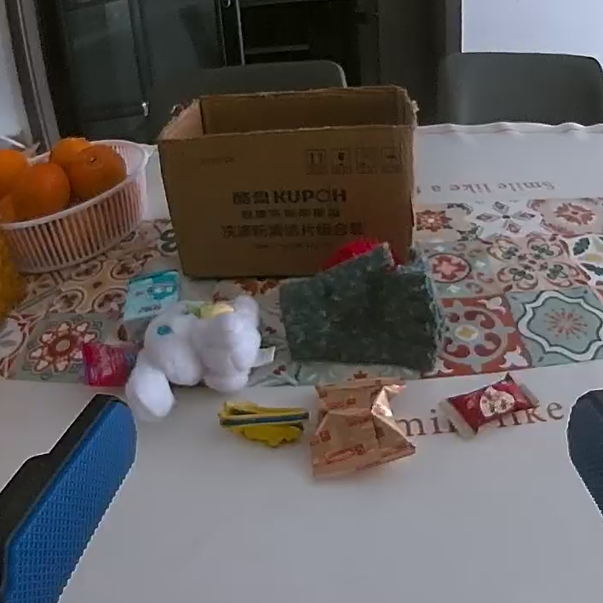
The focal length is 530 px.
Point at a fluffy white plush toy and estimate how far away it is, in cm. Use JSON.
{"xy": [193, 344], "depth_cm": 36.4}
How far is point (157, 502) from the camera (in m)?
0.302
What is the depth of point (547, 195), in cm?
65.2
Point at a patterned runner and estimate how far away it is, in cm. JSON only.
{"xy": [538, 283], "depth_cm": 49.2}
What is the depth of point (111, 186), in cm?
55.3
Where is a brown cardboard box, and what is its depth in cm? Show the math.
Location: (268, 179)
Edges: (165, 191), (413, 175)
Span in the image = sqrt((413 - 165)^2 + (191 - 175)^2) = 249 px
Actual span: about 22.7 cm
Distance from the camera = focal length * actual span / span in the image = 530 * 22.7 / 249 = 48.3 cm
